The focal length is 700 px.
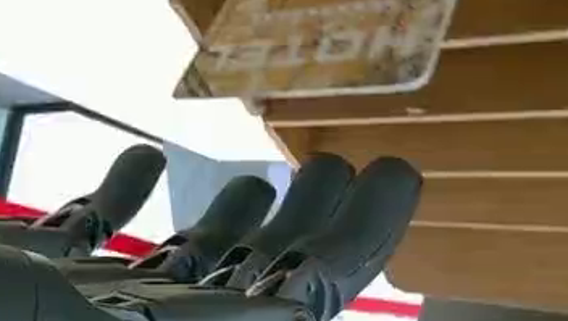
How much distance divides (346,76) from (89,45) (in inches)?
14.53

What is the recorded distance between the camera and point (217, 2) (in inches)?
6.95

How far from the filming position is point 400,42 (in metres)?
0.120

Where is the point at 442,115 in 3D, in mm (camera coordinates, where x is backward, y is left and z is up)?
(-175, -39, 11)

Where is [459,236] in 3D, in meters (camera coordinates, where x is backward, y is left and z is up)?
(-0.240, -0.059, -0.025)

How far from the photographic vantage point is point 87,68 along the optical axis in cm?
50.5

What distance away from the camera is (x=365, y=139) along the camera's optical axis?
0.212 m

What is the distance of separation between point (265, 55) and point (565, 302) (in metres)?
0.136

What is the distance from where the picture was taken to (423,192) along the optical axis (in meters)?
0.221

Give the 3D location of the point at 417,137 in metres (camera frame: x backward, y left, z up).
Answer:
(-0.203, -0.038, 0.007)

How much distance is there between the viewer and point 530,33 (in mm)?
142

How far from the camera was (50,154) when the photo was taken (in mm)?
3894

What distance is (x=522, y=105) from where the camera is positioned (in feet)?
0.540

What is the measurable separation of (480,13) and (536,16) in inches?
0.47

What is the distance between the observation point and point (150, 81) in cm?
52.5
